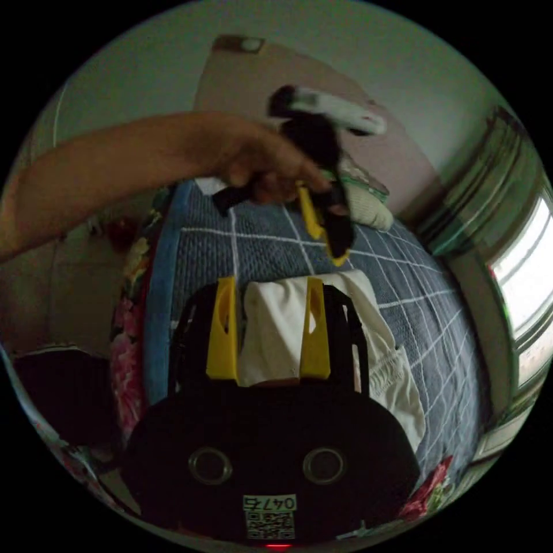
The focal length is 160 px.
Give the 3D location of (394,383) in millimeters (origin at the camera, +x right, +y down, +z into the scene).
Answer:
(244, 213, 242)

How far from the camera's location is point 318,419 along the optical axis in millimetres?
40

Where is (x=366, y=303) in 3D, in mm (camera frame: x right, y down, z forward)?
(190, 50, 313)

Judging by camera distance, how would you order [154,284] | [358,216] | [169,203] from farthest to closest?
[358,216]
[169,203]
[154,284]

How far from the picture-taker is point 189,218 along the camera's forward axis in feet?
0.980

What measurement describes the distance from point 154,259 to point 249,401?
0.929ft

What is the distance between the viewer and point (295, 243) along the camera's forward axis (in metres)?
0.378

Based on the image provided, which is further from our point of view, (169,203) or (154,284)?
(169,203)

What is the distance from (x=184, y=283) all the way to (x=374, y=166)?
3.651 feet

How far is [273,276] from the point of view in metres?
0.301

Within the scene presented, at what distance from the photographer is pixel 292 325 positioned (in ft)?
0.758

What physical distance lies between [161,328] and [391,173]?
4.312 ft

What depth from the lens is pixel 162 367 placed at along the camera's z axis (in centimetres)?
15.9

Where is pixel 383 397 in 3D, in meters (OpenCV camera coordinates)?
(0.212, 0.231, 0.229)

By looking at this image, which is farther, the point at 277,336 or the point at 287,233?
the point at 287,233

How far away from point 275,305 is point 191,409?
0.649 ft

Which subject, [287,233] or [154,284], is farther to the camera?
[287,233]

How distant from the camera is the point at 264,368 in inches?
7.58

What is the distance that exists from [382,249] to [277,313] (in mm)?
572

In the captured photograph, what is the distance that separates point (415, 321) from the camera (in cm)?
40.7

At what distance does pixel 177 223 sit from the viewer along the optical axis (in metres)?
0.281

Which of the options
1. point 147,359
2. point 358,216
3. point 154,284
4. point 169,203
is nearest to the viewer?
point 147,359
